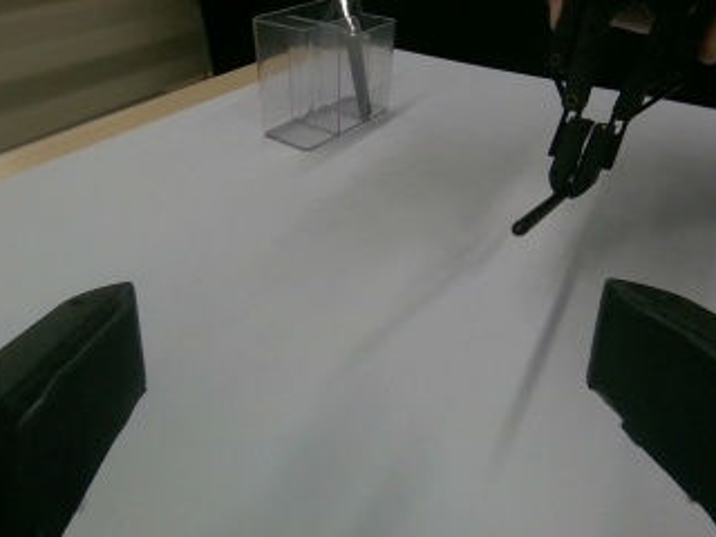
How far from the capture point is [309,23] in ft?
1.33

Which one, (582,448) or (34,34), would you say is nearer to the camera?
(582,448)

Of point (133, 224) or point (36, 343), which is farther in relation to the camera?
point (133, 224)

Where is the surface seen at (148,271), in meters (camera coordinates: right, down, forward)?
(-0.129, 0.002, 0.290)

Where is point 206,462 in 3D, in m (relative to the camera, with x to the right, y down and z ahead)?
(-0.064, 0.082, 0.199)

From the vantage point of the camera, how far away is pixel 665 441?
0.264 ft

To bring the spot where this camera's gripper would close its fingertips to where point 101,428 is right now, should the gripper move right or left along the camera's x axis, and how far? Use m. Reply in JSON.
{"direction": "left", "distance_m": 0.041}

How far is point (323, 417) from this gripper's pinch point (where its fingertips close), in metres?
0.12

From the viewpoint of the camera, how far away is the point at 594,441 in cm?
22.0

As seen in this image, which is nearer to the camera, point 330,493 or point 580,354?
point 330,493

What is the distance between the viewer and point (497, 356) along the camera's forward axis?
0.25 metres

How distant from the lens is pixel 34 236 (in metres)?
0.31

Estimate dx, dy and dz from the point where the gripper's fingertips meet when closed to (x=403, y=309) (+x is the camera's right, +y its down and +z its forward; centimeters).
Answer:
(2.5, 1.6, 16.3)

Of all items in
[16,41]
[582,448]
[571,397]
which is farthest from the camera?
[16,41]

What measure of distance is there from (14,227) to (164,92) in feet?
5.20

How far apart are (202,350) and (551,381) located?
17.5 cm

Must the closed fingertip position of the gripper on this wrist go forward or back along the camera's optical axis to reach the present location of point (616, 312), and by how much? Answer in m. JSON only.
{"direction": "back", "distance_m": 0.024}

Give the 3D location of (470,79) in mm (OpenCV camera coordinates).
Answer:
(130, -221, 578)

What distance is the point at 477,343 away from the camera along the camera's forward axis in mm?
260

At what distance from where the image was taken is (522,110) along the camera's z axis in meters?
0.51

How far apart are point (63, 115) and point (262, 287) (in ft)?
4.96

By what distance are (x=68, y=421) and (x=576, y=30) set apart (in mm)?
270

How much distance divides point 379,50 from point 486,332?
294mm

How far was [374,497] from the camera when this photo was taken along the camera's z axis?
193 mm

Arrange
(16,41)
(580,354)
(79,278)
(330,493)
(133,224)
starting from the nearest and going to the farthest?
1. (330,493)
2. (580,354)
3. (79,278)
4. (133,224)
5. (16,41)

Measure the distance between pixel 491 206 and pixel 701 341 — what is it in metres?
0.30

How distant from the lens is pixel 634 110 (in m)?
0.25
